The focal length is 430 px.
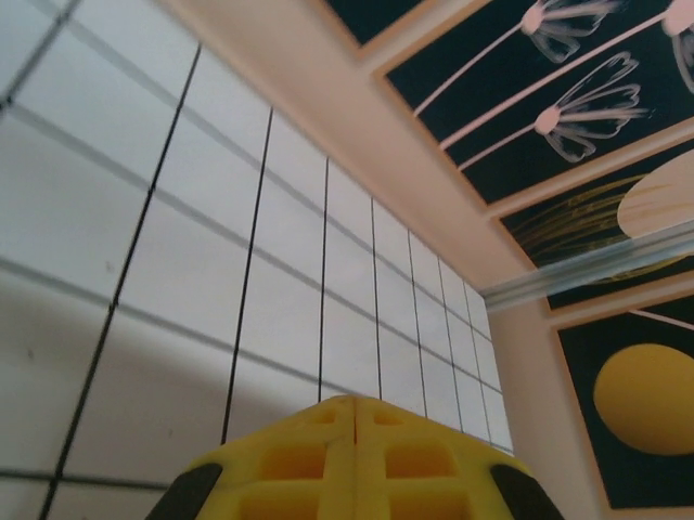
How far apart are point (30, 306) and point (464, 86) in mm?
495

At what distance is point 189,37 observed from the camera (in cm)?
42.8

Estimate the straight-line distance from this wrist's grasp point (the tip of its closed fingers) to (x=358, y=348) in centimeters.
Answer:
38.3

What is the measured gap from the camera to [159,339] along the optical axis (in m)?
0.291

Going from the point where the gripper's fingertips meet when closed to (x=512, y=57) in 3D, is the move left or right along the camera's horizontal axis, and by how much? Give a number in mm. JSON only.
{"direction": "right", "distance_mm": 193}

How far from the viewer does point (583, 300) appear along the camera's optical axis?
0.832 metres

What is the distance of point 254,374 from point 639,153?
0.622m

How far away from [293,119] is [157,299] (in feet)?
1.033

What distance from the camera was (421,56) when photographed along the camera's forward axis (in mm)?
493

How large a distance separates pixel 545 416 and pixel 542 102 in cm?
55.3

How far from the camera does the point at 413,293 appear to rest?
0.631m

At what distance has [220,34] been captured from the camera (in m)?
0.459

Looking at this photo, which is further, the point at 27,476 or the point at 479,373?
the point at 479,373

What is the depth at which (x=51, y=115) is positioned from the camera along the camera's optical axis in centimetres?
28.5

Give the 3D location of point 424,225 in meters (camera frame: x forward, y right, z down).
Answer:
(0.736, 0.136, -0.063)

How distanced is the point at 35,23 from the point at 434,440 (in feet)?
1.247

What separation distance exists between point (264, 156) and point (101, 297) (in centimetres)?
24.1

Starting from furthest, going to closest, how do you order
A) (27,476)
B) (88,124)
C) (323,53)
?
(323,53) → (88,124) → (27,476)

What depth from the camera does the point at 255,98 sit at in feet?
1.583

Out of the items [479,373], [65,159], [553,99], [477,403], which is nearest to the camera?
[65,159]

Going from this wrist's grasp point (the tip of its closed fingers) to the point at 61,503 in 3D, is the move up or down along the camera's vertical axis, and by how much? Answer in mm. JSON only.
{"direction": "down", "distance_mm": 89}

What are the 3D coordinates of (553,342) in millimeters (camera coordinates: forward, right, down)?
(833, 407, 157)

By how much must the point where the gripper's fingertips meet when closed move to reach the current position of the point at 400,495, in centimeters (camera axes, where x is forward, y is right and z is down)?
(-3.5, 0.6, -0.2)

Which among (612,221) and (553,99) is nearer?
(553,99)

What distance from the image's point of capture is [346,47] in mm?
481

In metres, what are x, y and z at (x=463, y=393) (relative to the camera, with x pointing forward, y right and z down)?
(0.648, 0.180, 0.199)
